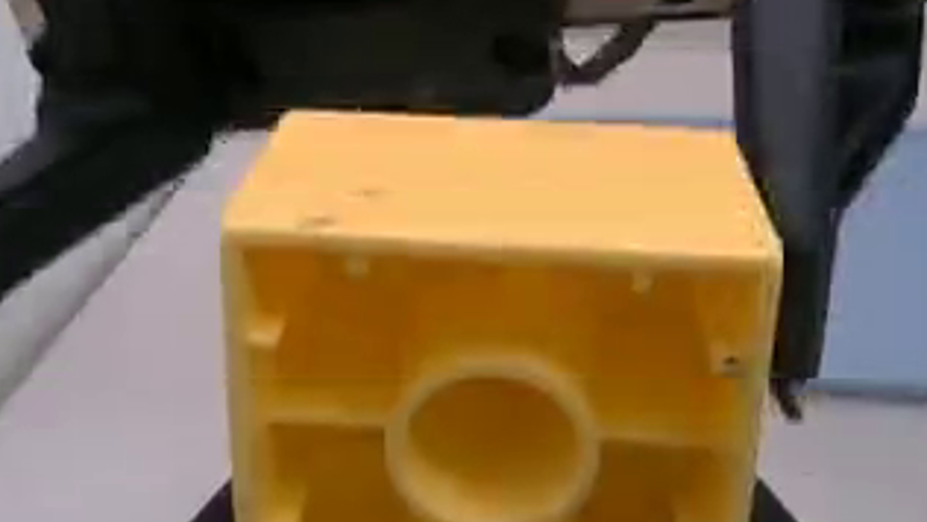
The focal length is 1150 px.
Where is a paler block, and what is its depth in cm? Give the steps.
Location: (503, 324)
Edges: (233, 456), (755, 456)
Size in the image = 755 - 233 = 522 px
Physical size ≈ 3.2 cm
Depth = focal length · physical size / size in the image = 1150 · 3.2 / 522 = 7.0 cm
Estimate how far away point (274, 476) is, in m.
0.073
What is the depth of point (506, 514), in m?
0.072
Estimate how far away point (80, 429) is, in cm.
57.8
